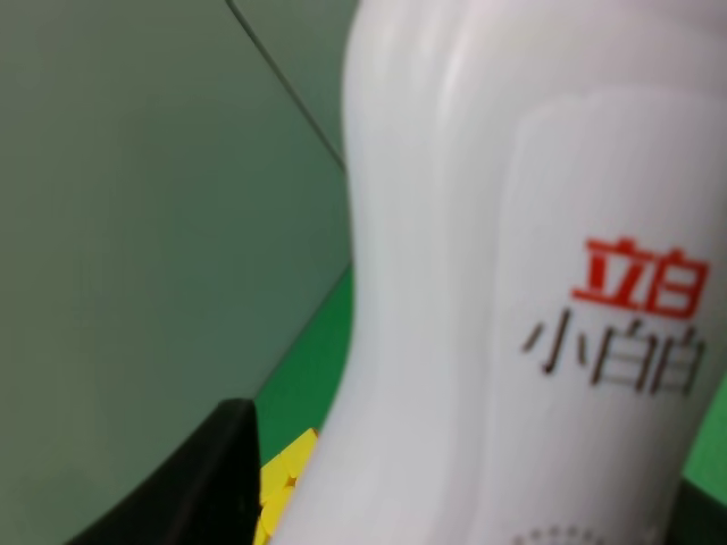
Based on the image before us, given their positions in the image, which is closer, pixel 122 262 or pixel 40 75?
pixel 40 75

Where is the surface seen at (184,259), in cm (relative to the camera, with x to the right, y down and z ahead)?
(-10.1, -0.6, 39.4)

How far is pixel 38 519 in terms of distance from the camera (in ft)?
1.243

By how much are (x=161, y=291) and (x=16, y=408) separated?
0.093 meters

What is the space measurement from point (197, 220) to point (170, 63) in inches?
3.38

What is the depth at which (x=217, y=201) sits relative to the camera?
0.397 meters

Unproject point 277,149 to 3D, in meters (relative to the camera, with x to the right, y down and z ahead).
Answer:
(-0.051, -0.072, 0.414)

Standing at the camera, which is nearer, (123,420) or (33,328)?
(33,328)

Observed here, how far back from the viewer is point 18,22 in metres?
0.309

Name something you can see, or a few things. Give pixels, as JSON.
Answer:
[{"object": "bottle", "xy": [477, 285]}]

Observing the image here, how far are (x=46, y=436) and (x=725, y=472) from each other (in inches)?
12.66

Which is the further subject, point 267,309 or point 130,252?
point 267,309

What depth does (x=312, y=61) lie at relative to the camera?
0.417 meters

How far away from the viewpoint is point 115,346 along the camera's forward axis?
15.03 inches

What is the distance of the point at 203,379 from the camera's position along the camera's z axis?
1.395 feet

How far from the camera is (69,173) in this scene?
341 mm

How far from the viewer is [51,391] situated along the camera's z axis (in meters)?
0.366

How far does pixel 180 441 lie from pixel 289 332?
9.6 centimetres
